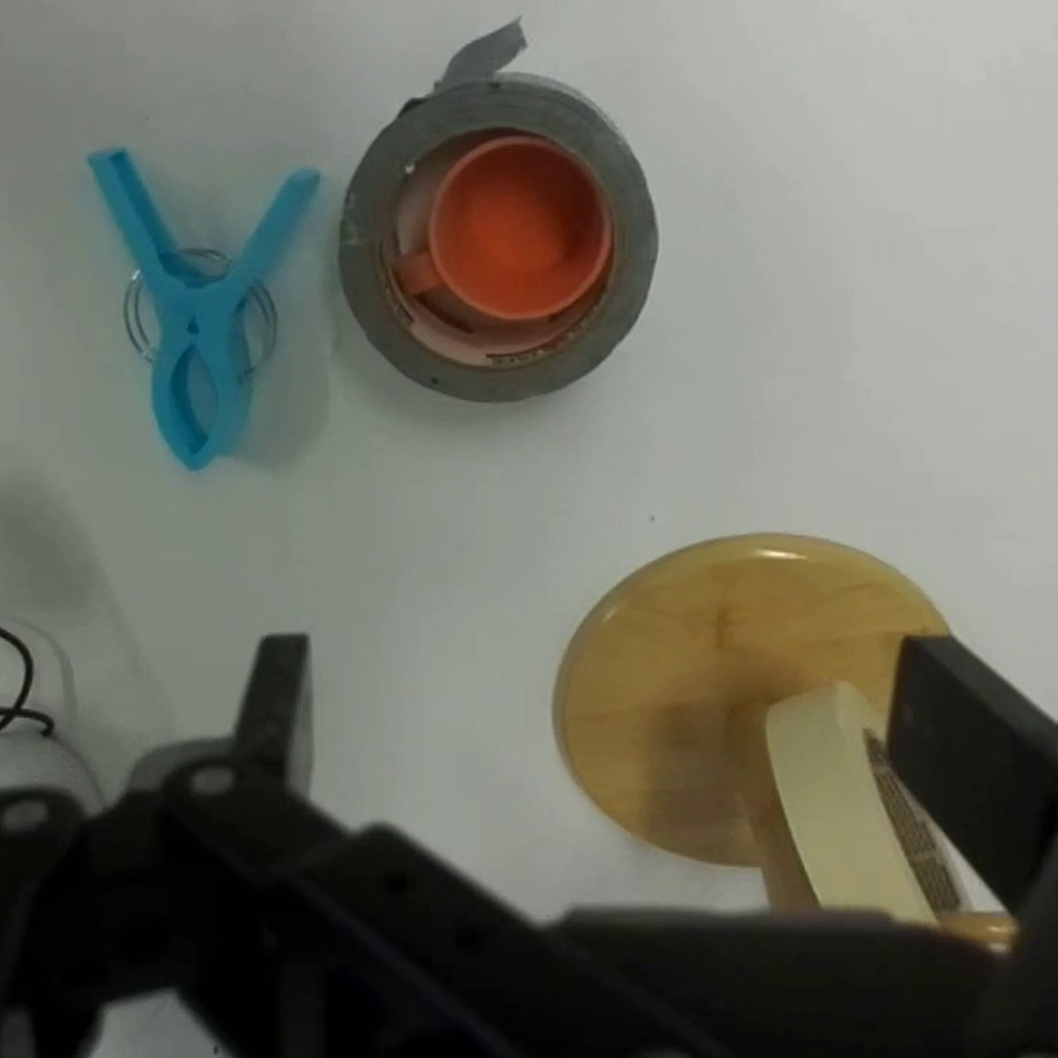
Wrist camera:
How do the grey masking tape near 504,100 and the blue clip near 197,299 compare, which is closer to the camera?
(A) the grey masking tape
(B) the blue clip

A

Estimate how far the grey masking tape near 504,100 lies from the blue clip near 197,299 in the physical scene.
(A) 13.4 cm
(B) 22.9 cm

A

Tell me how wide the grey masking tape near 504,100 is.
(A) 10.1 cm
(B) 16.6 cm

A

Estimate the camera's range to the orange cup near 517,254.
(A) 59.2 cm
(B) 38.2 cm
(C) 91.9 cm
(D) 142.7 cm

B

